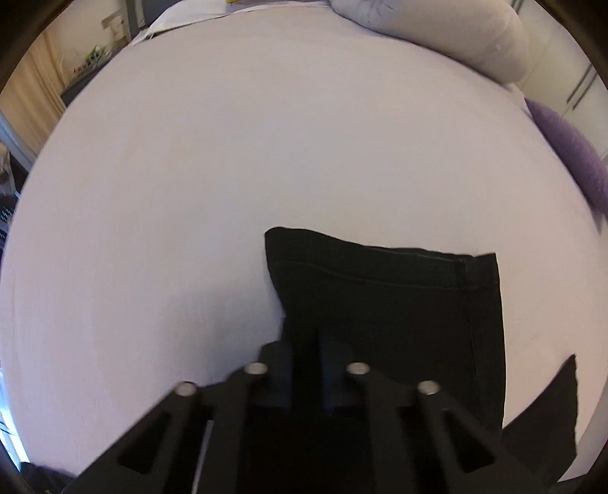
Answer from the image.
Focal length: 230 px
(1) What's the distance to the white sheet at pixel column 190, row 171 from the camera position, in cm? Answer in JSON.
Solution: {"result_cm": 17.9}
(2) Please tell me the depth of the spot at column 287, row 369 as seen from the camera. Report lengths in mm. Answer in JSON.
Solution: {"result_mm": 85}
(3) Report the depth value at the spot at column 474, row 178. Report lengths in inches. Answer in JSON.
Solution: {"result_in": 7.7}
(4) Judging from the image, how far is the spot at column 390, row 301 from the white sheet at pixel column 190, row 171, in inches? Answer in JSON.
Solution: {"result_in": 7.6}
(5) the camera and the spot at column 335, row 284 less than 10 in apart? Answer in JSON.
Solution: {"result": true}
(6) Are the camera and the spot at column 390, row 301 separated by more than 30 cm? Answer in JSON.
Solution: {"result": false}
